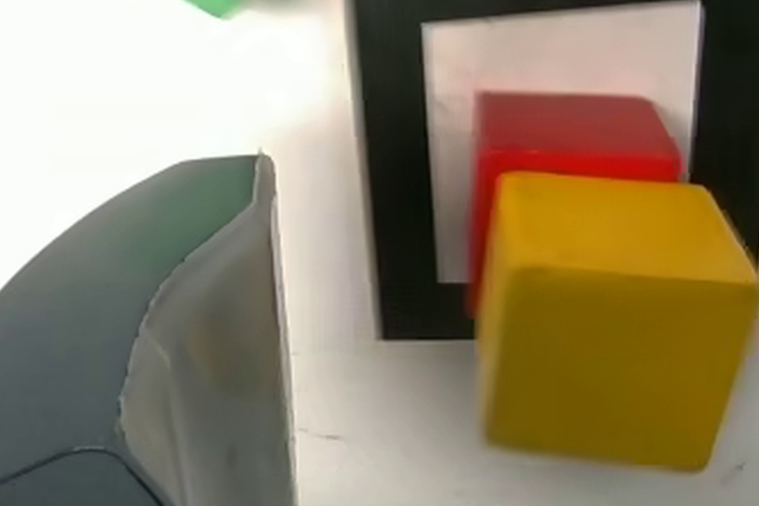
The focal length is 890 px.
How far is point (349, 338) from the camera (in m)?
0.26
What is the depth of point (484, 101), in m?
0.21
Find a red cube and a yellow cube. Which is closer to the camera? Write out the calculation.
Red cube: at (548, 133), depth ≈ 19.1 cm
Yellow cube: at (618, 304), depth ≈ 14.7 cm
Compare the depths: 14.7 < 19.1
Closer to the camera: yellow cube
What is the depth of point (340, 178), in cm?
23.4
